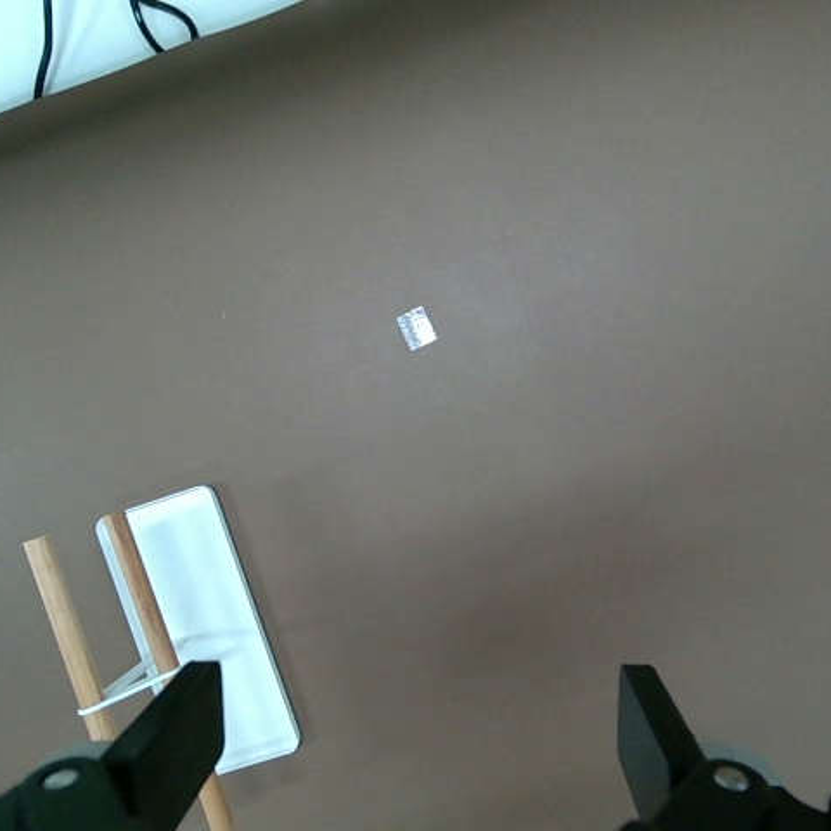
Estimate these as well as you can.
jaw tips to the small white scrap located at 416,328 forward along the tool axis: 40.6 cm.
the small white scrap located at 416,328 lateral offset from the gripper axis: 3.2 cm left.
